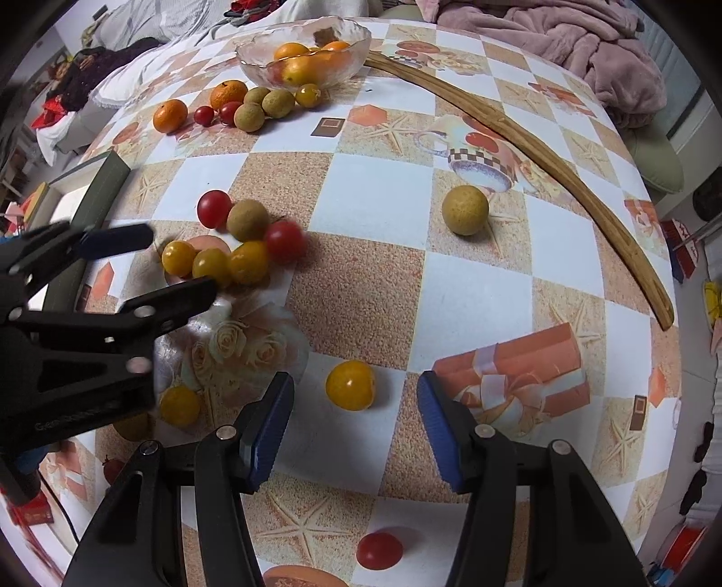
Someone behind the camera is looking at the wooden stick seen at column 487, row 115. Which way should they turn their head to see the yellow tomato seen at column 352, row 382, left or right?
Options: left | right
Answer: left
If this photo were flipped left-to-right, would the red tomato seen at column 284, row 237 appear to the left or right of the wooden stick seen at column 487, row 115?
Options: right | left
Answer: right
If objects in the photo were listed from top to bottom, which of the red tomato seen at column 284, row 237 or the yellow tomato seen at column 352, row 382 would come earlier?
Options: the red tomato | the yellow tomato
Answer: the red tomato
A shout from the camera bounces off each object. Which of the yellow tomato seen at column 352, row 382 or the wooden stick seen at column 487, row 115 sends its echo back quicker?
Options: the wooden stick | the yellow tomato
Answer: the yellow tomato
